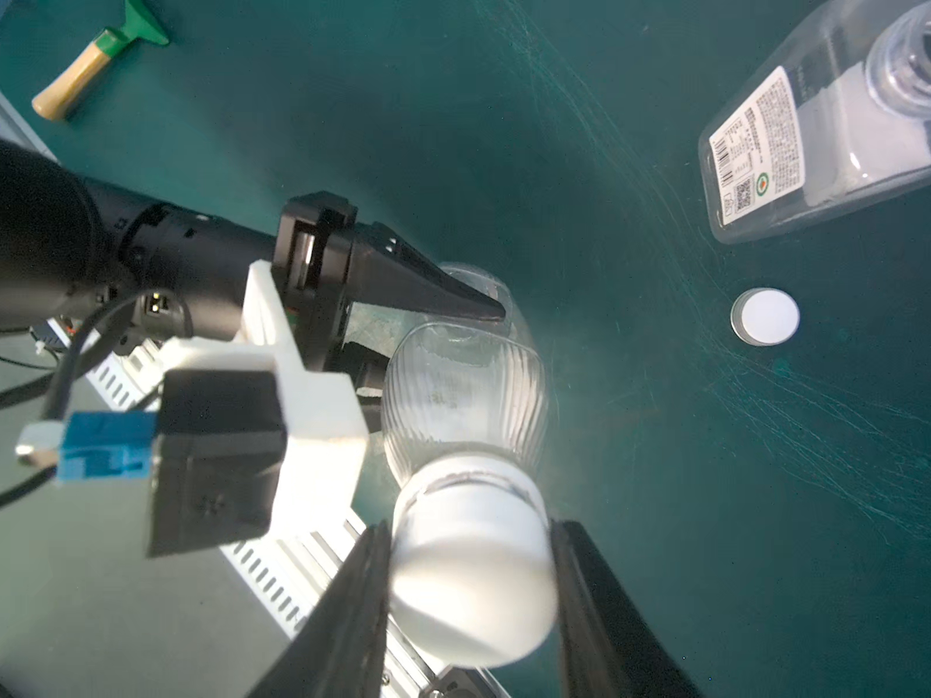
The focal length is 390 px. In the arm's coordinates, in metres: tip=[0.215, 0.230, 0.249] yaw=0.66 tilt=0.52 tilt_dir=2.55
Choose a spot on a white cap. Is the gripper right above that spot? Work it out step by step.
White cap: pixel (473, 581)
Where the gripper would land: (479, 553)
Gap right in the picture ≈ 0.001 m
Gap up in the picture ≈ -0.001 m
Picture right, in the arm's axes = (cos(yaw), sin(yaw)) = (cos(0.66), sin(0.66)) = (0.790, 0.613)
Picture up, in the arm's axes = (-sin(yaw), cos(yaw)) = (-0.613, 0.790)
Move = gap right × picture right + gap up × picture up = 0.001 × (0.790, 0.613) + (-0.001) × (-0.613, 0.790) = (0.001, 0.000) m
Target = tip + move = (0.215, 0.230) + (0.001, 0.000) = (0.216, 0.230) m
Distance to move = √(0.001² + 0.000²) = 0.001 m
Lined up (within 0.02 m)? 0.001 < 0.02, so yes
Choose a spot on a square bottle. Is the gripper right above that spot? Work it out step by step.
Square bottle: pixel (841, 138)
Where the gripper would land: (479, 553)
Gap right in the picture ≈ 0.148 m
Gap up in the picture ≈ 0.132 m
Picture right, in the arm's axes = (cos(yaw), sin(yaw)) = (cos(0.66), sin(0.66)) = (0.790, 0.613)
Picture up, in the arm's axes = (-sin(yaw), cos(yaw)) = (-0.613, 0.790)
Move = gap right × picture right + gap up × picture up = 0.148 × (0.790, 0.613) + 0.132 × (-0.613, 0.790) = (0.036, 0.195) m
Target = tip + move = (0.215, 0.230) + (0.036, 0.195) = (0.251, 0.425) m
Distance to move = √(0.036² + 0.195²) = 0.198 m
Lined up (within 0.02 m)? 0.198 ≥ 0.02, so no
